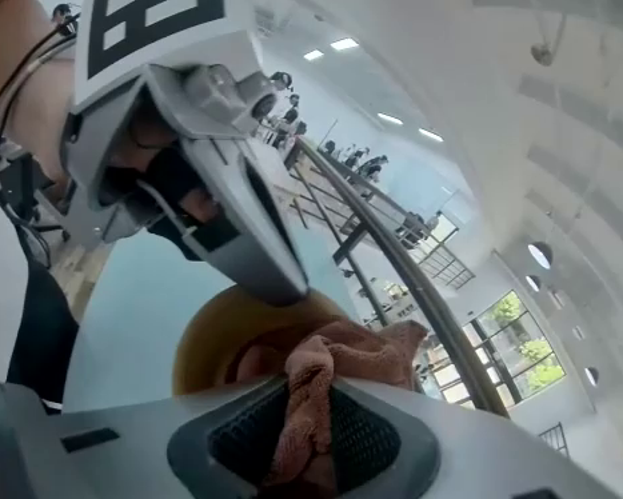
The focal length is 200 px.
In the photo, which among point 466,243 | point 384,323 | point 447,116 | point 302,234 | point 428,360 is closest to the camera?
point 384,323

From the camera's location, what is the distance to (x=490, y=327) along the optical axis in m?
5.535

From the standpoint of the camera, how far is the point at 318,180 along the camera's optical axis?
2.693 metres

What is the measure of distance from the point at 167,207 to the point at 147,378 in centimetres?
40.5

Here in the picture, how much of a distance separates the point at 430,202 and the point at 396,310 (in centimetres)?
427.4

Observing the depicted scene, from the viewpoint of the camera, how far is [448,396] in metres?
5.282

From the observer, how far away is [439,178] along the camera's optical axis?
506.3 cm

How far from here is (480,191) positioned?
339.7cm

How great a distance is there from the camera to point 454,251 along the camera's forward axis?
16.669 feet

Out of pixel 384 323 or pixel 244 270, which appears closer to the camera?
pixel 244 270

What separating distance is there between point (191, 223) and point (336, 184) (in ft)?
4.158

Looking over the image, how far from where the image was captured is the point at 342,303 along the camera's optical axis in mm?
761

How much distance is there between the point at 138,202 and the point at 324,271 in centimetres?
79.8

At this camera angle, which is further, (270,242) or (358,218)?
(358,218)

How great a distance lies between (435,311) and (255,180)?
69.1 cm

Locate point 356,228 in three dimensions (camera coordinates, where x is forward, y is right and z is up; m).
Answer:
(1.036, 0.233, 0.109)

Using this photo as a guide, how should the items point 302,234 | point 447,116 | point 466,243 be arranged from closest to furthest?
point 302,234 < point 447,116 < point 466,243

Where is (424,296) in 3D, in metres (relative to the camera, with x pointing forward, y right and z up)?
(0.642, 0.399, -0.157)

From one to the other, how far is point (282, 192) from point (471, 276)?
794.8 centimetres

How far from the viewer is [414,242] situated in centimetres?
438.1

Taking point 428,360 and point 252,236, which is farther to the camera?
point 428,360

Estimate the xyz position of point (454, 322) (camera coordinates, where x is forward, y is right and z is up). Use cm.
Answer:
(54.5, 46.2, -22.1)

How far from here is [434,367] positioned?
620.2 centimetres
